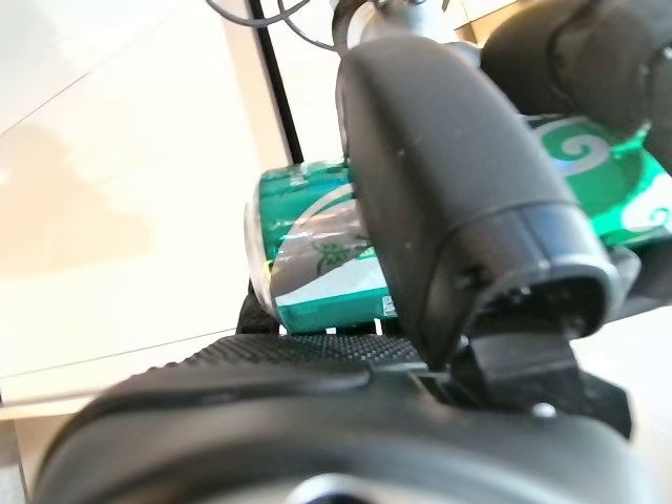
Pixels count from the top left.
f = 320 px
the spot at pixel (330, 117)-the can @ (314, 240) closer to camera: The can @ (314, 240)
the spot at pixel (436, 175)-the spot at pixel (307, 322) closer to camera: The spot at pixel (436, 175)
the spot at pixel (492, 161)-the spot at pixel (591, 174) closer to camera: The spot at pixel (492, 161)
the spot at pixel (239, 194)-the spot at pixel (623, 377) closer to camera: The spot at pixel (623, 377)
